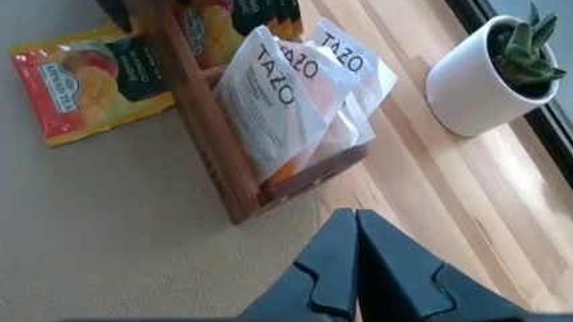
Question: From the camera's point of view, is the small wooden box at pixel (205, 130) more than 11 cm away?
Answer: Yes

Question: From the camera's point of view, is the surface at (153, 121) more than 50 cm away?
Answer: No

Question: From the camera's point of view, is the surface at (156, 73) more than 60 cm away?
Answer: No

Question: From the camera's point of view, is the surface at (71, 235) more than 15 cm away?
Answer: Yes

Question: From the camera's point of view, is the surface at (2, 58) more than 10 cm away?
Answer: Yes

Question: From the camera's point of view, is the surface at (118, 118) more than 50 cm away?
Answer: No

